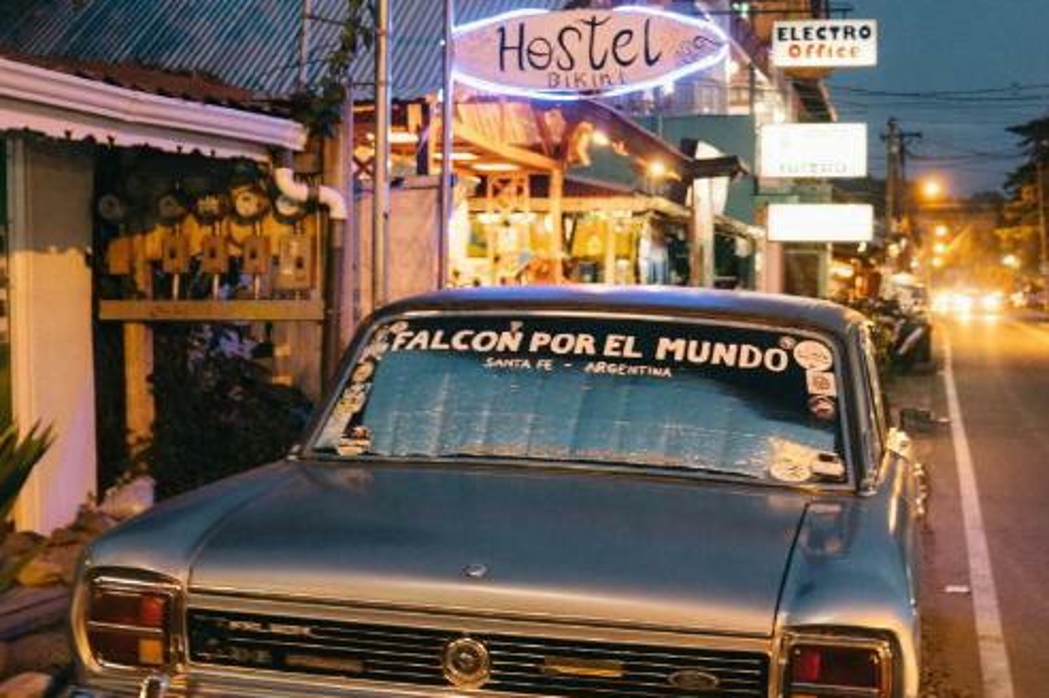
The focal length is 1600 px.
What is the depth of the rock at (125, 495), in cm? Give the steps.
Opposite edges: (98, 513), (154, 485)
True size ≈ 38.1 cm
Apparent size = √((154 - 98)² + (513 - 485)²) = 63 px
Depth = focal length · true size / apparent size = 1600 · 38.1 / 63 = 967.6 cm
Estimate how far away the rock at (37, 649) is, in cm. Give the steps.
Opposite edges: (6, 660), (68, 649)
True size ≈ 27.5 cm
Apparent size = √((68 - 6)² + (660 - 649)²) = 63 px
Depth = focal length · true size / apparent size = 1600 · 27.5 / 63 = 698.4 cm
